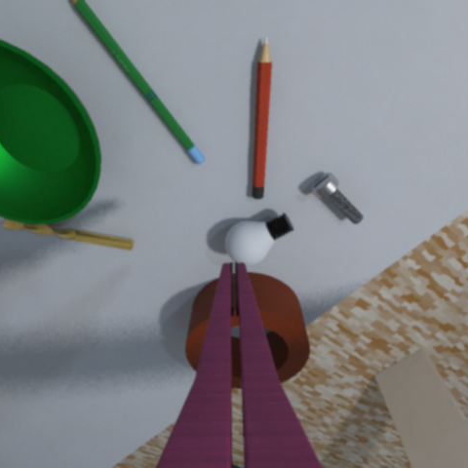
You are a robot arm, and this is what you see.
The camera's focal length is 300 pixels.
The bowl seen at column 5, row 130 lies roughly 21cm from the fingertips.
The pencil seen at column 261, row 121 lies roughly 12cm from the fingertips.
The roll of tape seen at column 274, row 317 lies roughly 14cm from the fingertips.
The drill bit lies roughly 20cm from the fingertips.
The bulb lies roughly 11cm from the fingertips.
The bolt lies roughly 13cm from the fingertips.
To reach the spot at pixel column 284, row 31, the hand has to go right.
In the pointing direction, the distance still to close between the jaws and the pencil seen at column 136, row 78 is 12cm.
